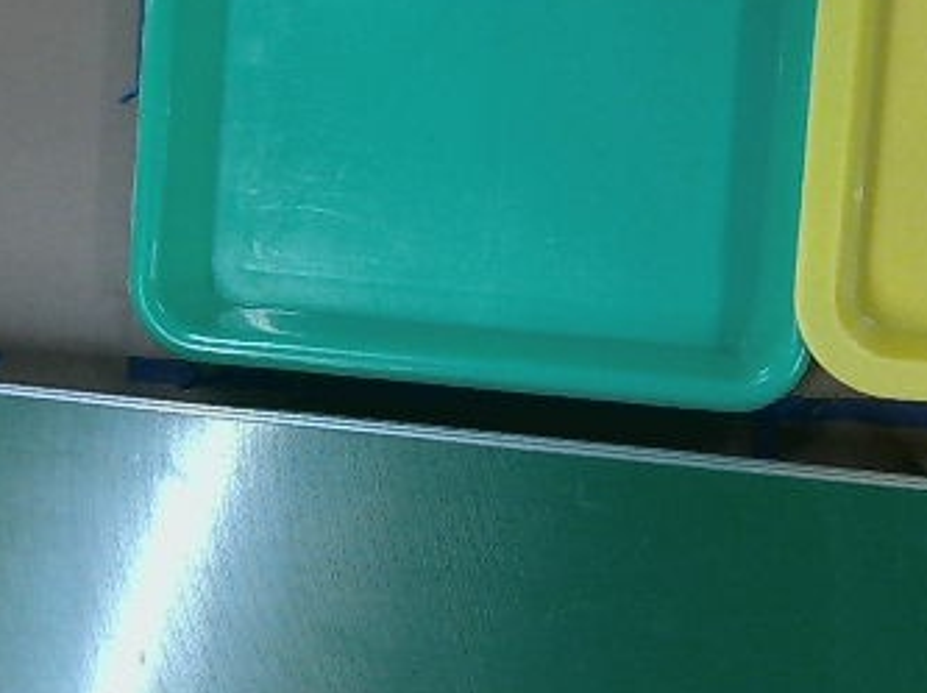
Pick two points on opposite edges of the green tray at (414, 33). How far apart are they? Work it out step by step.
Actual size: about 24.1 cm
Edge pixels: (148, 19), (810, 54)
Size in pixels = sqrt((810 - 148)^2 + (54 - 19)^2) = 663 px
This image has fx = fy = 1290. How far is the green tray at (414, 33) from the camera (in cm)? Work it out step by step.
Distance = focal length * actual size / size in pixels = 1290 * 24.1 / 663 = 46.9 cm
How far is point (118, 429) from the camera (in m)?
0.434
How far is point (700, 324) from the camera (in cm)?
48.9
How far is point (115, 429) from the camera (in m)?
0.434
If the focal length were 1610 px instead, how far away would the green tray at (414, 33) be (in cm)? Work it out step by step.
Distance = focal length * actual size / size in pixels = 1610 * 24.1 / 663 = 58.5 cm
